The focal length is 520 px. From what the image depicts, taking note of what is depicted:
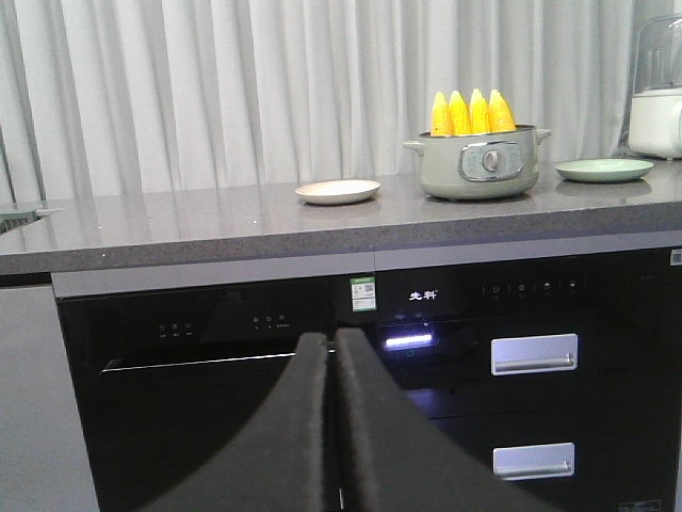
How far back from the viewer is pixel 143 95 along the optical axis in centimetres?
150.1

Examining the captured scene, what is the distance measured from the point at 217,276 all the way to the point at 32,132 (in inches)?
37.71

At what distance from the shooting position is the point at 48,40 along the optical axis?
1475 millimetres

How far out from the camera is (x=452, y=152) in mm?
1024

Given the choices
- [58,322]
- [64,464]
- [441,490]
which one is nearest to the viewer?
[441,490]

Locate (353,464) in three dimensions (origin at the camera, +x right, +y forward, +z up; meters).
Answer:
(0.004, 0.080, -0.035)

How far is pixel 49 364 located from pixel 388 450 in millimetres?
1074

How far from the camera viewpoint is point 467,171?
1.010 meters

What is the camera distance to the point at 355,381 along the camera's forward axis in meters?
0.092

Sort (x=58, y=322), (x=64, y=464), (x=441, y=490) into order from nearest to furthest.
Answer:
(x=441, y=490) < (x=58, y=322) < (x=64, y=464)

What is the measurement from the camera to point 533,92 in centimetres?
148.3

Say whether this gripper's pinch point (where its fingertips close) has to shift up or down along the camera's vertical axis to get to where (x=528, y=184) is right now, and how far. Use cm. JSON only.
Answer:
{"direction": "up", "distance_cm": 12.4}

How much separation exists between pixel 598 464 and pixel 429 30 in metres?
1.119

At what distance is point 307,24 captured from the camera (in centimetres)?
149.9

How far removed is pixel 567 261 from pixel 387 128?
0.711 m

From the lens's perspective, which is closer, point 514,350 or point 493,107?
point 514,350

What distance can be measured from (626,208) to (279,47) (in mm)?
1017

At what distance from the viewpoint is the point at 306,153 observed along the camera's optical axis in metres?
1.547

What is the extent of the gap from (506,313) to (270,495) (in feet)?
3.270

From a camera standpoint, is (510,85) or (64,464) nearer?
(64,464)

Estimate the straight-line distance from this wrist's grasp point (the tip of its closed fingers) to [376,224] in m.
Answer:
0.827

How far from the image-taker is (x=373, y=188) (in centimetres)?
121.9

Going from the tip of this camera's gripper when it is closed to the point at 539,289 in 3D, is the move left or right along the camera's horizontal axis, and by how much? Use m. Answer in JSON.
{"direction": "right", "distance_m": 0.395}

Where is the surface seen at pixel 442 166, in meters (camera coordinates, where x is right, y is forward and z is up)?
(0.232, 1.043, 0.129)

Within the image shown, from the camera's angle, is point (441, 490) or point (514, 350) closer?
point (441, 490)

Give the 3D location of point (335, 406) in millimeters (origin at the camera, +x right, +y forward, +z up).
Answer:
(2, 107, -35)

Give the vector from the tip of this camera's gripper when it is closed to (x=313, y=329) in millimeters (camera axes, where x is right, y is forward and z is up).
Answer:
(-22, 871, -153)
